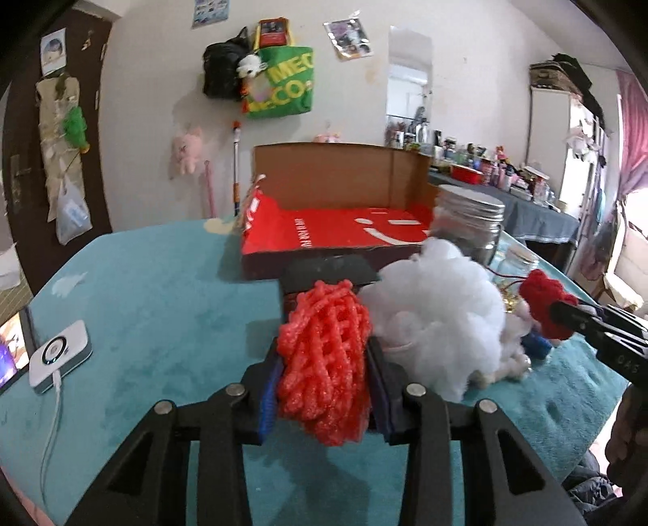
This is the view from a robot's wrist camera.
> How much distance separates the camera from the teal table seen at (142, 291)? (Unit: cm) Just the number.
24.3
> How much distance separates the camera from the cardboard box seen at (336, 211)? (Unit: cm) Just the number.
49.2
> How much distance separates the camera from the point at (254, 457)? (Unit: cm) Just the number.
11.5
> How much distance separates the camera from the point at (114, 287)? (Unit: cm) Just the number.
24.6
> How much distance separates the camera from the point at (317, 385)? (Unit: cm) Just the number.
8.8
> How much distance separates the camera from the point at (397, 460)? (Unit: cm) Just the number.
11.6
